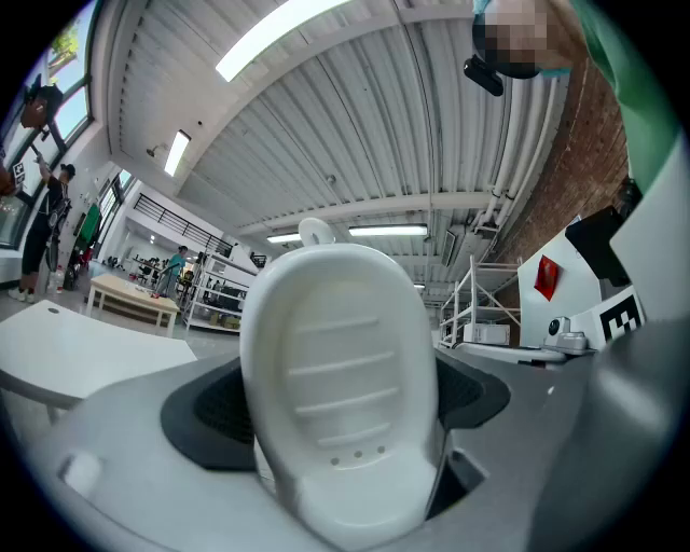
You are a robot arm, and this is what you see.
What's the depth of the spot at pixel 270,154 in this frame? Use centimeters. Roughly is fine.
177 cm
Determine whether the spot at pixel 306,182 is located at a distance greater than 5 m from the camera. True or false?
False
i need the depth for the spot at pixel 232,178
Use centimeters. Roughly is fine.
225 cm
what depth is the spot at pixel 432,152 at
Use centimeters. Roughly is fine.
138 cm
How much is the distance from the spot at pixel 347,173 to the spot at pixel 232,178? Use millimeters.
2024 mm
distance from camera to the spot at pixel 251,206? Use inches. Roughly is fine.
120 in
